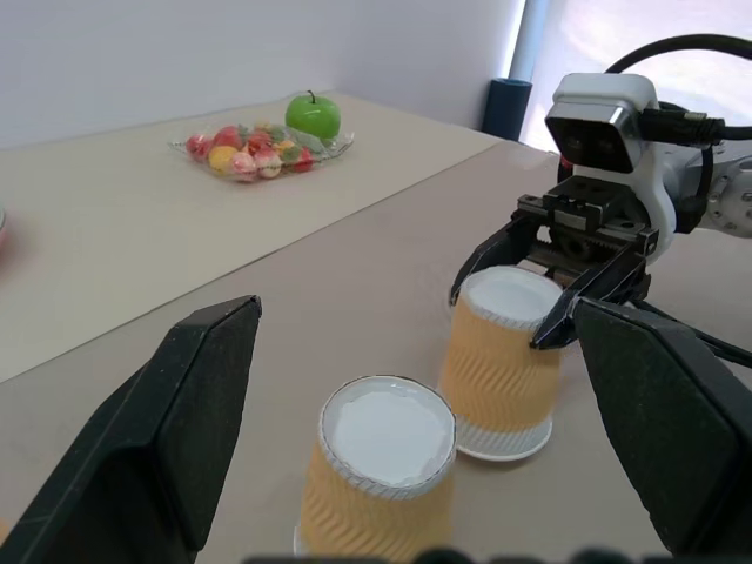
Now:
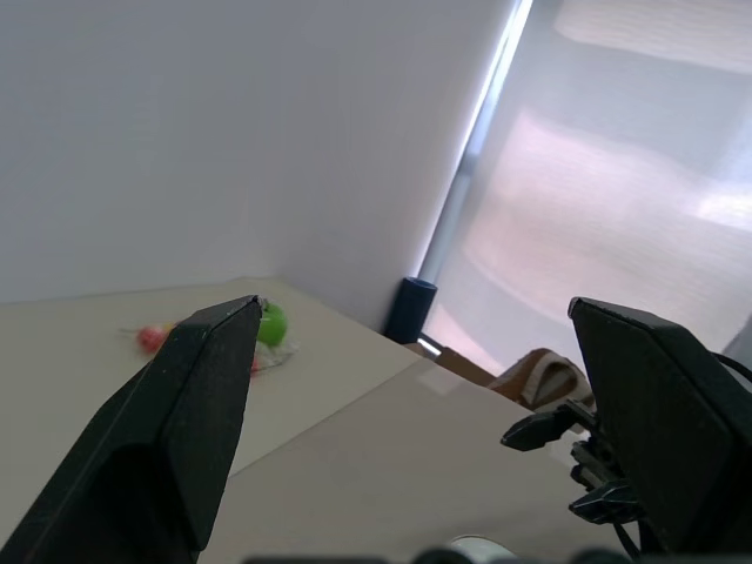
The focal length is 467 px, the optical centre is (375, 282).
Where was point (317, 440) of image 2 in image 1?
[374, 215]
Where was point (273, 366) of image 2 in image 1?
[328, 158]
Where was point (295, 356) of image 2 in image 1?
[352, 147]
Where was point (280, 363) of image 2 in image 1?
[336, 156]
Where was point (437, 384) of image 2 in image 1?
[522, 163]
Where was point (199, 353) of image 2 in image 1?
on the gripper
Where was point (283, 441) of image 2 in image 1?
[336, 218]
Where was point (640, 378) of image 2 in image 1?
on the gripper
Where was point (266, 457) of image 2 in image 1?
[316, 232]
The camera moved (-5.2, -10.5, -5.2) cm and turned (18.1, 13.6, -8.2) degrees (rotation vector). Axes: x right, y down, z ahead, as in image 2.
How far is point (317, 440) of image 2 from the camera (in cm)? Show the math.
In image 1: (374, 215)
Lens distortion: small
Corrected for the turn = (374, 215) rotated by (-18.1, -13.6, 8.2) degrees = (259, 357)
Shift in y = 357 - 440 = -83 px
Pixels from centre = 357 - 282 = 75 px
Depth = (focal length * move down - pixels from centre * move ahead) / shift = (467 * (-10.5) - 75 * (-5.2)) / (-83) = (-4903.5 - (-390)) / (-83) = -4513.5 / (-83) = 54.4 cm
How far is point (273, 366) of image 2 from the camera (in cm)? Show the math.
In image 1: (328, 158)
Lens distortion: small
Corrected for the turn = (328, 158) rotated by (-18.1, -13.6, 8.2) degrees = (223, 293)
Shift in y = 293 - 366 = -73 px
Pixels from centre = 293 - 282 = 11 px
Depth = (focal length * move down - pixels from centre * move ahead) / shift = (467 * (-10.5) - 11 * (-5.2)) / (-73) = (-4903.5 - (-57.2)) / (-73) = -4846.3 / (-73) = 66.4 cm
